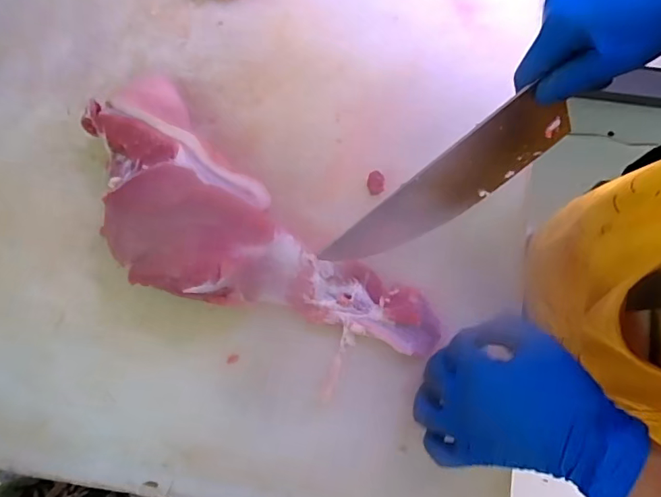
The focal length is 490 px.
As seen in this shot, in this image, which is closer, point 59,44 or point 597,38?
point 597,38

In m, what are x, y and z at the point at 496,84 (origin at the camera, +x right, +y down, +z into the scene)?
(0.141, -0.139, 0.413)

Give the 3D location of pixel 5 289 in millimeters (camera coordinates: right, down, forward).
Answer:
(-250, 31, 372)

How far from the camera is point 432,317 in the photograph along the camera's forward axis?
0.369 m

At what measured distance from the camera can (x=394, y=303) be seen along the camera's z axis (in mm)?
364

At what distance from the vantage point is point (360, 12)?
0.439 meters

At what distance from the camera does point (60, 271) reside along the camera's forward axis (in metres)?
0.380

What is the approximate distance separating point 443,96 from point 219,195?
0.705 feet

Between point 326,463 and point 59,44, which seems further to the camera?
point 59,44

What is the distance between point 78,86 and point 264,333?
10.69 inches

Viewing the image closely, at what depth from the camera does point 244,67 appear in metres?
0.425

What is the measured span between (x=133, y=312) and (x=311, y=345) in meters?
0.141

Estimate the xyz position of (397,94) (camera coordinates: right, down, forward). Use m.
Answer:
(0.058, -0.134, 0.423)

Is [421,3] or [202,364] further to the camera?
[421,3]

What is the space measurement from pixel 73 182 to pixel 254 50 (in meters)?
0.192

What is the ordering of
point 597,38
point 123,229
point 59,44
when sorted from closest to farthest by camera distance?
point 597,38 → point 123,229 → point 59,44

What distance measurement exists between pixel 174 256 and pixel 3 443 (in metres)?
0.183

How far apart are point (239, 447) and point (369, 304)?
0.460 feet

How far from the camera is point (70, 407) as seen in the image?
357 millimetres

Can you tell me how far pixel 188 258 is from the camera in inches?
13.23

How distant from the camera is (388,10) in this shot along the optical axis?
0.440 metres

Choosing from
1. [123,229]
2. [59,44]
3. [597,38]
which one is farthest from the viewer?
[59,44]

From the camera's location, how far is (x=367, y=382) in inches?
14.59
